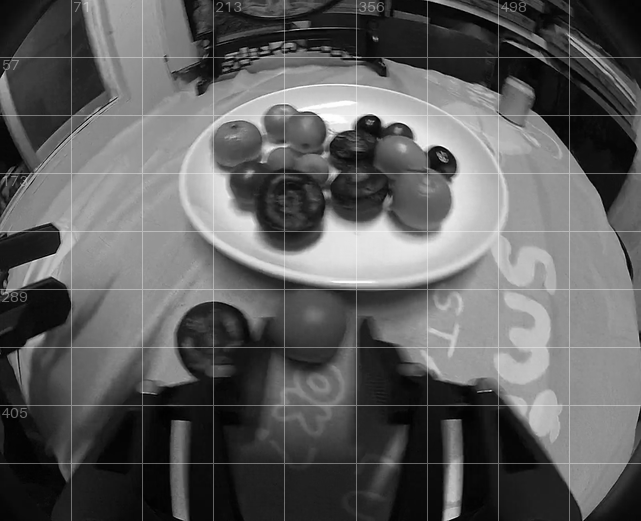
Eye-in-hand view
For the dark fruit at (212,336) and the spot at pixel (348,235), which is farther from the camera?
The spot at pixel (348,235)

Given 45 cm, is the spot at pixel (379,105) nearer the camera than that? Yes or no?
Yes

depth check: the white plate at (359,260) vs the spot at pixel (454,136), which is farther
The spot at pixel (454,136)

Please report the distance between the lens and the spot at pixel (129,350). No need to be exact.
11 cm

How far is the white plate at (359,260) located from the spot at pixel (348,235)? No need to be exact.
2 cm

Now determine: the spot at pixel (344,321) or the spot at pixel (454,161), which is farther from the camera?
The spot at pixel (454,161)

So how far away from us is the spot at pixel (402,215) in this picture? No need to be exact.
14 cm

